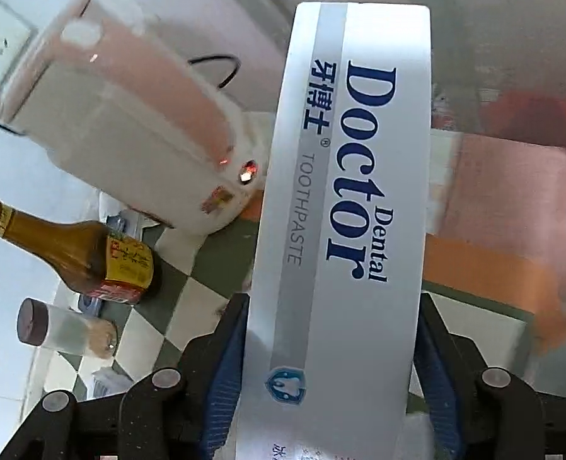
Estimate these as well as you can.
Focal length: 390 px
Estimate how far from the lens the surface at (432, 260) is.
25.8 cm.

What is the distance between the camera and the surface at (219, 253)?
37.2 cm.

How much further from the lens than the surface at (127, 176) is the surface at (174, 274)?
10.0 cm.

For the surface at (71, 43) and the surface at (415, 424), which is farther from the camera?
The surface at (415, 424).

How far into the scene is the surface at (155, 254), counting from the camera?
42.7 cm.

